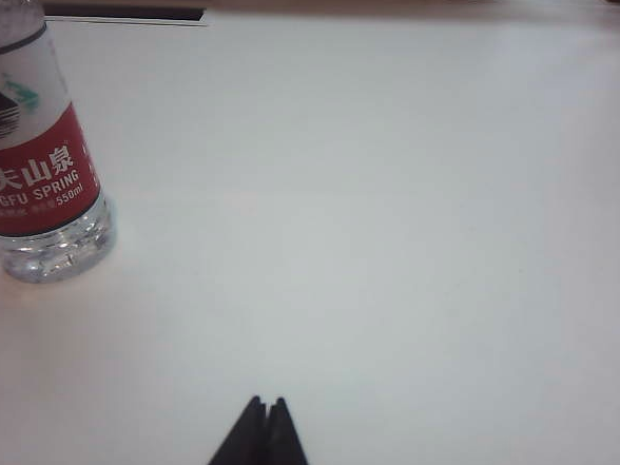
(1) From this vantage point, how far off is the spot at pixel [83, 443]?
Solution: 7.9 in.
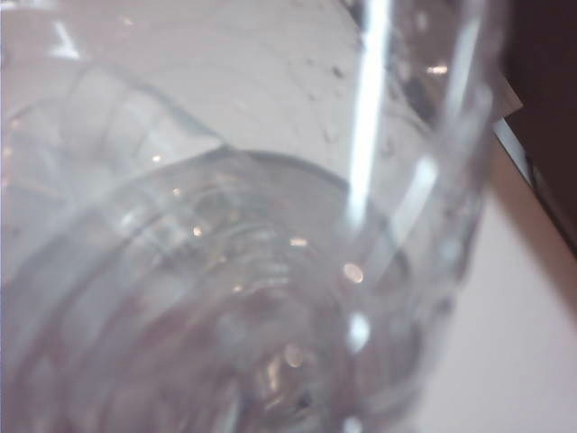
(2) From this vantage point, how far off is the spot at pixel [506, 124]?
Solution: 19.4 in.
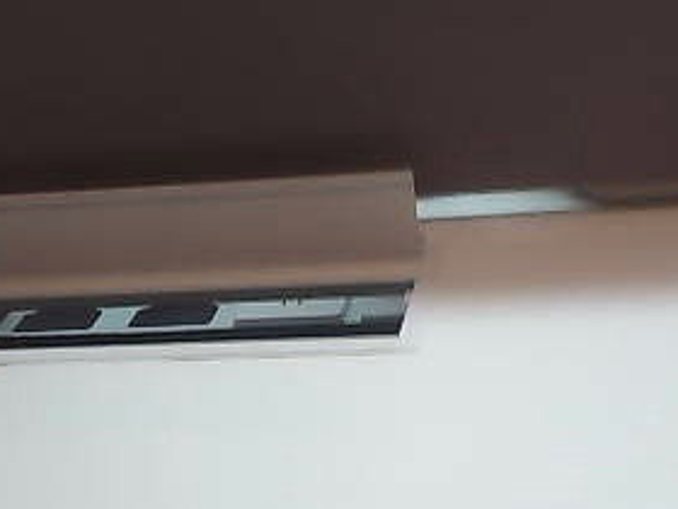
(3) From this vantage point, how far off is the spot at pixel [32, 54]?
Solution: 26.3 in.
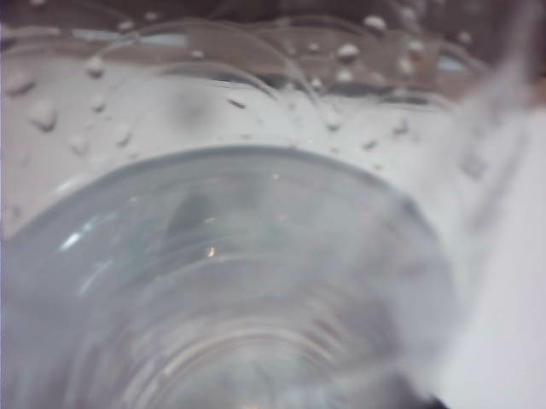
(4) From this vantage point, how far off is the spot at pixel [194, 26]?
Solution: 22.1 in.
